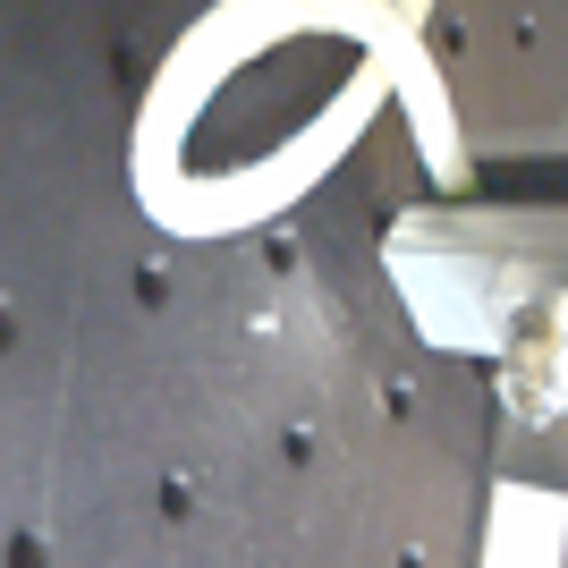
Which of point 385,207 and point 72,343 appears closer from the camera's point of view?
point 72,343

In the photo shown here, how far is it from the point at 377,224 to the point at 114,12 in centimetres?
5.9

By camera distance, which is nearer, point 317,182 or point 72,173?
point 72,173

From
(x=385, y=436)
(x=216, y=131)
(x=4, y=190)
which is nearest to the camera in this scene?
(x=4, y=190)

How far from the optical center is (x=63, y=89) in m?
0.116

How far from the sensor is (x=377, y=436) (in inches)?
6.05

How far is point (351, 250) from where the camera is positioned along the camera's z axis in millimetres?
149

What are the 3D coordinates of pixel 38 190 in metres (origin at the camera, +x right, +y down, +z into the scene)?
(-0.032, -0.009, 0.114)

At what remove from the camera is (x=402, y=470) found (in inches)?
6.23

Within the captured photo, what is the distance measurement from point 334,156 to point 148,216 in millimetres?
31

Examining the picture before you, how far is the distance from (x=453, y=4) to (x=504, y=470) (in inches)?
2.72

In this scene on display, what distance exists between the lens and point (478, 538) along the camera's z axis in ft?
0.563

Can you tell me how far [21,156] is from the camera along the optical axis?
112mm

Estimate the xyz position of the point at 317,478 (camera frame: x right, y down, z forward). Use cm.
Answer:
(0.6, 2.4, 14.5)

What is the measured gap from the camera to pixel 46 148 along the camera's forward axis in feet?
0.376

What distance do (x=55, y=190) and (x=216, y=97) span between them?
0.093 ft

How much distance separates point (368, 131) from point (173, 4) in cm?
4.1

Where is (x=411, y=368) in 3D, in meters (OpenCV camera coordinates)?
(0.023, 0.011, 0.159)

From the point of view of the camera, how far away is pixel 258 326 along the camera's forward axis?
0.450ft

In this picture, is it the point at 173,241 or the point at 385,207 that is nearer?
the point at 173,241

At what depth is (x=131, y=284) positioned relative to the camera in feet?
0.404

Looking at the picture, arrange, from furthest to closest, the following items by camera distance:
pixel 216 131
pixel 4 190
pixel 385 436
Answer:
pixel 385 436
pixel 216 131
pixel 4 190
